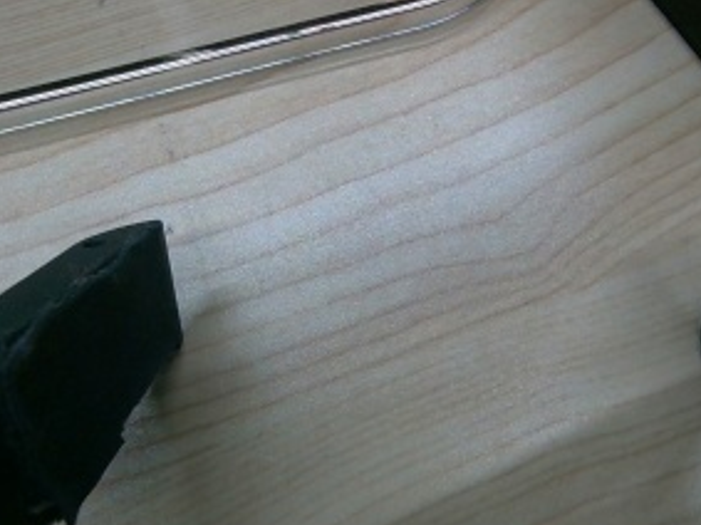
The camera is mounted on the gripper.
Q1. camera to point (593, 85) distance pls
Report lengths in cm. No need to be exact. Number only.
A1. 12

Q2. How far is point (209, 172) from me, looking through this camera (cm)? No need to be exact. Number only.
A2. 11

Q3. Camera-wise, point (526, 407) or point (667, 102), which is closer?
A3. point (526, 407)

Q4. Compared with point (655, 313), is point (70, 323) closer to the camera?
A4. Yep.

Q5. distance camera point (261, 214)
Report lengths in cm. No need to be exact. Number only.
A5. 11

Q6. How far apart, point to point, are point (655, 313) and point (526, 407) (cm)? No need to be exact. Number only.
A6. 3

